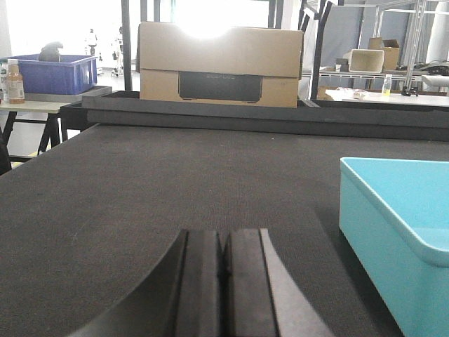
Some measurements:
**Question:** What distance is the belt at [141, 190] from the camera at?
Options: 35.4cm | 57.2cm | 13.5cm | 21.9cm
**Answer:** 57.2cm

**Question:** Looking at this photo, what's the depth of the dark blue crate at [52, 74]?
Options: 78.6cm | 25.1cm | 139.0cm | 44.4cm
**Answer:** 139.0cm

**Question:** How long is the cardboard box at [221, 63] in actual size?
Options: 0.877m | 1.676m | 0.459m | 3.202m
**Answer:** 0.459m

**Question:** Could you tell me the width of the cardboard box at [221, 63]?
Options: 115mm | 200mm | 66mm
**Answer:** 200mm

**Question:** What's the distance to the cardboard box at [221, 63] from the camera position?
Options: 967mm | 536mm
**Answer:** 967mm

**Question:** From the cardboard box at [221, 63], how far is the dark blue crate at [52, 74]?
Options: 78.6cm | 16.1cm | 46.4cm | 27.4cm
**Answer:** 78.6cm

